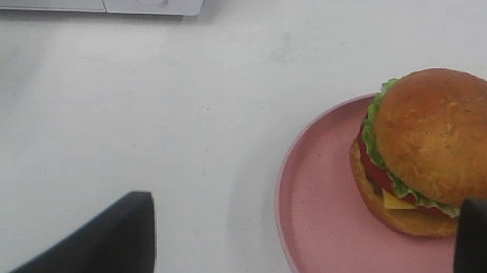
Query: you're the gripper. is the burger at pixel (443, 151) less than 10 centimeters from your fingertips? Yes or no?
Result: no
